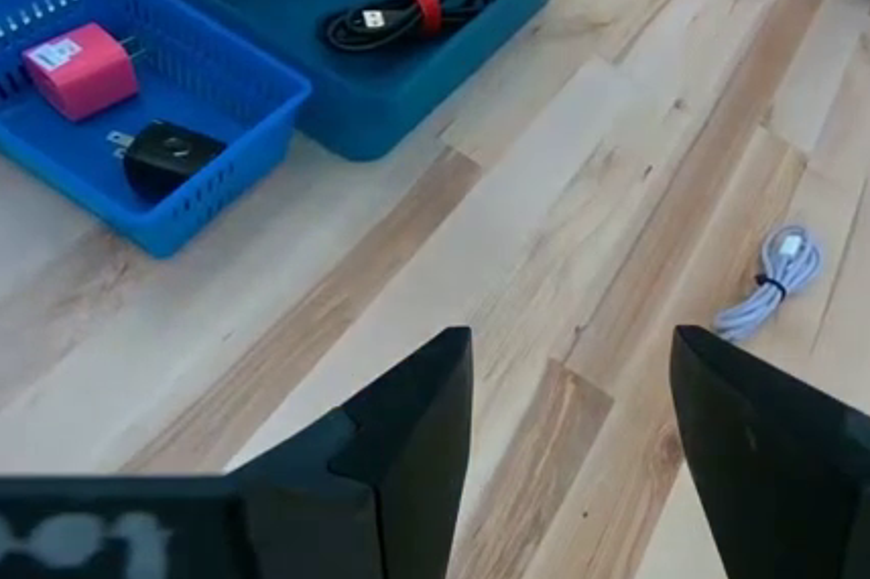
Any idea how far the small blue basket at (230, 175) is from the teal bin at (472, 43)?
(a) 670 mm (b) 1371 mm (c) 160 mm (d) 328 mm
c
quick check: the pink-red cube or the teal bin closer to cam?
(a) the pink-red cube (b) the teal bin
a
What depth does the camera see the black block at?
(a) 315 mm (b) 452 mm
a
